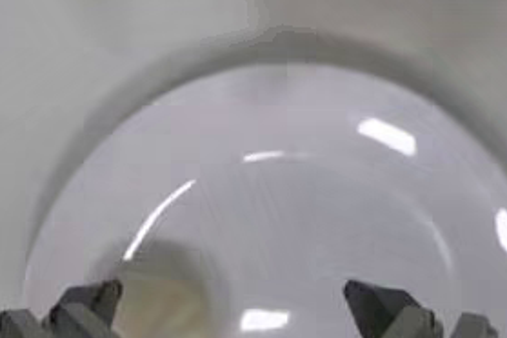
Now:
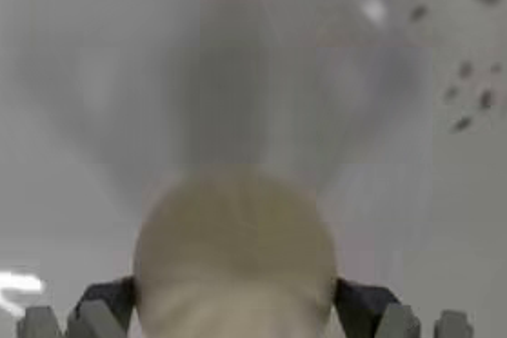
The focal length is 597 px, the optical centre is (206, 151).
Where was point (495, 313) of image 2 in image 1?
out of view
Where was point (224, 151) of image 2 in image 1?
out of view
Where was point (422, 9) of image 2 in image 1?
out of view
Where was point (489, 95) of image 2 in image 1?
out of view
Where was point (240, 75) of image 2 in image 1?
hidden
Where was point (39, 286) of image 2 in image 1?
out of view
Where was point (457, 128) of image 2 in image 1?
out of view
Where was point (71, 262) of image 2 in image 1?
out of view
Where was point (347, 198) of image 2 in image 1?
out of view
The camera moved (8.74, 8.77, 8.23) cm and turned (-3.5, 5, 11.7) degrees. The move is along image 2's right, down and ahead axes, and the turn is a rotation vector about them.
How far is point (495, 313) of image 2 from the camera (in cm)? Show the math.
In image 1: out of view, so can't triangulate
Depth ≈ 32.3 cm
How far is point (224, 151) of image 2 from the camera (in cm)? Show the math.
In image 1: out of view, so can't triangulate
Depth ≈ 29.7 cm
